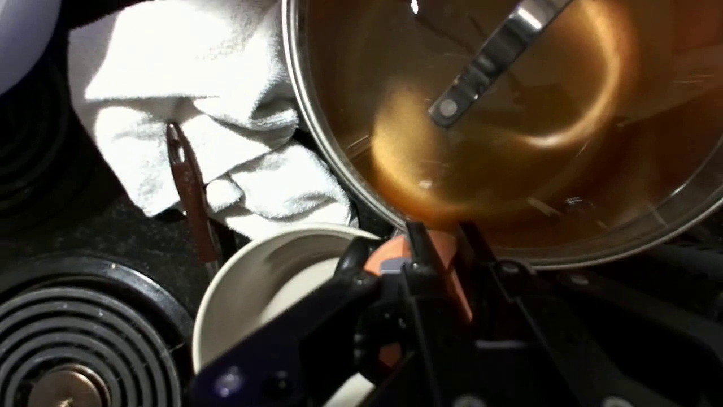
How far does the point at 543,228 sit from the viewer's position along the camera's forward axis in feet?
0.868

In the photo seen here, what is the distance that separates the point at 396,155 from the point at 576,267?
0.426 ft

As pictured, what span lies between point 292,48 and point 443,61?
0.115m

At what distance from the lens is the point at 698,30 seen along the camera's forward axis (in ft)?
0.773

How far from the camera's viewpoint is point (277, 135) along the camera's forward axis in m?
0.270

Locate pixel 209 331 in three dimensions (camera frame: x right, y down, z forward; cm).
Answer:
(-9.6, 7.8, 25.6)

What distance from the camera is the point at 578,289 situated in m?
0.117

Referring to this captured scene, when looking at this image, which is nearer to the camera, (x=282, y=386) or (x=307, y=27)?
(x=282, y=386)

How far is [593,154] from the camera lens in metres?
0.275

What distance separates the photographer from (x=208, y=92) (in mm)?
250

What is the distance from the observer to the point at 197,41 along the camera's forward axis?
0.256m

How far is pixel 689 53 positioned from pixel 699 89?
0.071 ft

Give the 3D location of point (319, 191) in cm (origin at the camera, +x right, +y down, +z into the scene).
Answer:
(-3.1, -0.9, 28.8)

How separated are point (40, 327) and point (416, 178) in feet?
0.998

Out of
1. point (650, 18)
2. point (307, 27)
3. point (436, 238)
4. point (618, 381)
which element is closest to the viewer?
point (618, 381)

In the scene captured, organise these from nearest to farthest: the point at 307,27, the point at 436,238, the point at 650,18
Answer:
the point at 436,238 < the point at 307,27 < the point at 650,18

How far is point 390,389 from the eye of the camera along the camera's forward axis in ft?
0.276

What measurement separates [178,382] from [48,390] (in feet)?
0.327

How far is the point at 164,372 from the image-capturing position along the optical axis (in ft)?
1.048

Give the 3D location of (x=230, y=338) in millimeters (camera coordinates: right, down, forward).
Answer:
(-90, 90, 278)

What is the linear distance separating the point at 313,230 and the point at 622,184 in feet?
0.625

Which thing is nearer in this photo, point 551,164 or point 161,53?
point 161,53

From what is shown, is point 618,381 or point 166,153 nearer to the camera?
point 618,381
